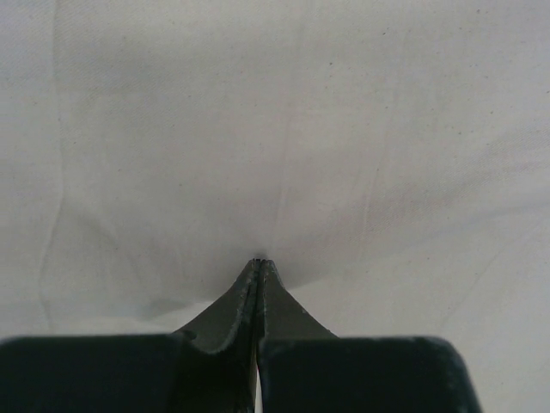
is the surface at (239,73) closer than 2.4 in to the camera
Reply YES or NO.
Answer:
NO
Depth reading at the surface at (315,137), in inches? Answer in a sentence.
Answer:
The surface at (315,137) is at a depth of 5.3 in.
Which one is more in the foreground, the surface at (521,352) or the surface at (278,158)? Answer in a sentence.
Answer:
Of the surface at (521,352) and the surface at (278,158), the camera is closer to the surface at (278,158).
What's the distance between the surface at (315,137) and the surface at (239,73), in inches? Answer in a sentence.
Answer:
The 3D distance between the surface at (315,137) and the surface at (239,73) comes to 1.5 in.
